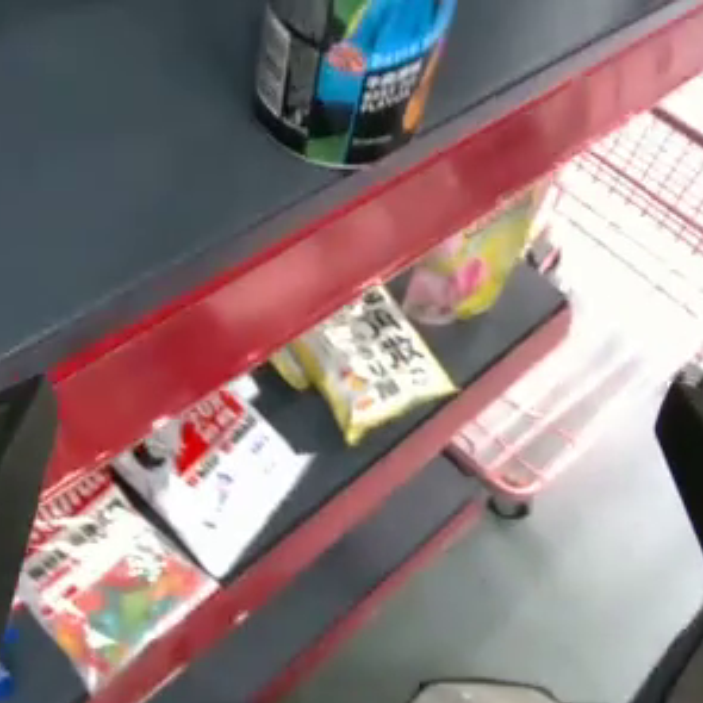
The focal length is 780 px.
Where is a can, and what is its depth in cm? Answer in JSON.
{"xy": [349, 51], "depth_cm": 26.0}
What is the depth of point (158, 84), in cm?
30.1
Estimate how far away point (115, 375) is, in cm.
24.2
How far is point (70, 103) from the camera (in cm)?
28.8
